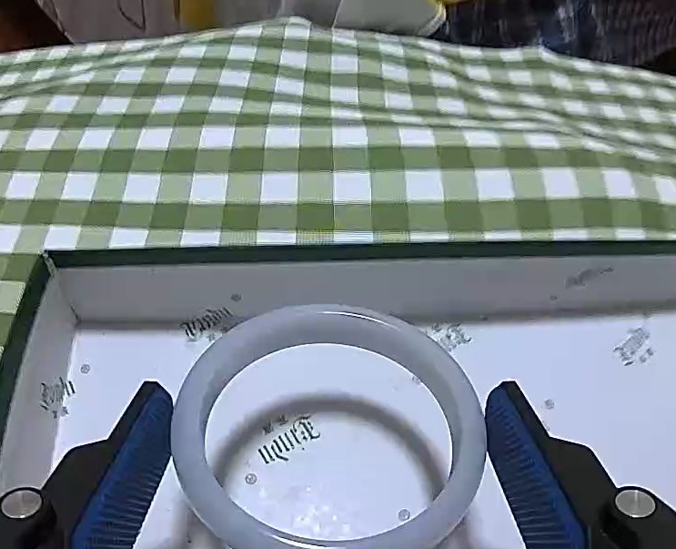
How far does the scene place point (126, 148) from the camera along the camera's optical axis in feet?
0.762

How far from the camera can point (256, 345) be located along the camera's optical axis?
13.3 cm

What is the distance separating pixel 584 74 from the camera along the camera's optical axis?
341mm

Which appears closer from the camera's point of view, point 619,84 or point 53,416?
point 53,416

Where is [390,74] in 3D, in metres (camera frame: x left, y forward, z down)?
(-0.030, 0.299, -0.111)

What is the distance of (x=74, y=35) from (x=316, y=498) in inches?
39.78

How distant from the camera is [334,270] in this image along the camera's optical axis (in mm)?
167

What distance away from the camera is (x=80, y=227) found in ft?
0.676

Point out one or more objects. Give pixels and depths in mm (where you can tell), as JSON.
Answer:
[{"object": "green checked cloth", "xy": [241, 137], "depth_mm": 237}, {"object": "pale white jade bangle", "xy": [459, 420]}, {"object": "white-lined tray", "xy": [514, 292], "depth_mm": 179}]

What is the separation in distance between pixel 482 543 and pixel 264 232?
0.132m

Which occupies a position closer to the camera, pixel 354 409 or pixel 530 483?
pixel 530 483

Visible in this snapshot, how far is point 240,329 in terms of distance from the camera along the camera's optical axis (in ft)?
0.438

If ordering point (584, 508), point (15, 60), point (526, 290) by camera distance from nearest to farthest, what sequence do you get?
point (584, 508), point (526, 290), point (15, 60)

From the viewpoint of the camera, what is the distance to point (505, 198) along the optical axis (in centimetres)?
21.6

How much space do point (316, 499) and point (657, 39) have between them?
2.722ft

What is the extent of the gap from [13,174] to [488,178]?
0.208 metres

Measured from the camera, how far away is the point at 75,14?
82.5 centimetres

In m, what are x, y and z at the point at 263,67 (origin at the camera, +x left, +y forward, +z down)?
(0.040, 0.286, -0.111)
